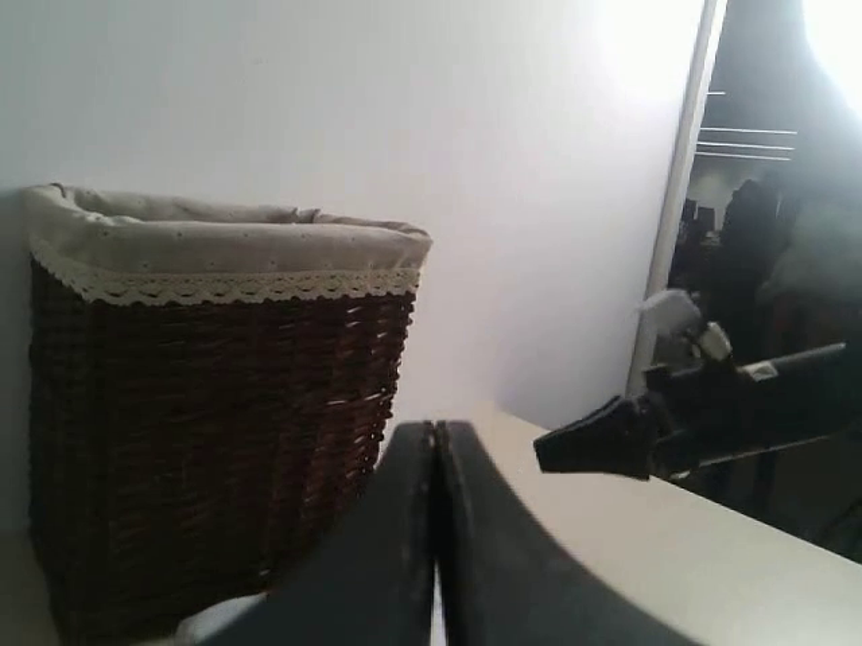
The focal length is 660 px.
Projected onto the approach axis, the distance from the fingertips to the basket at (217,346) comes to 38 cm.
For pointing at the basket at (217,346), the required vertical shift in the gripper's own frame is down.
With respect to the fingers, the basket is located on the left.
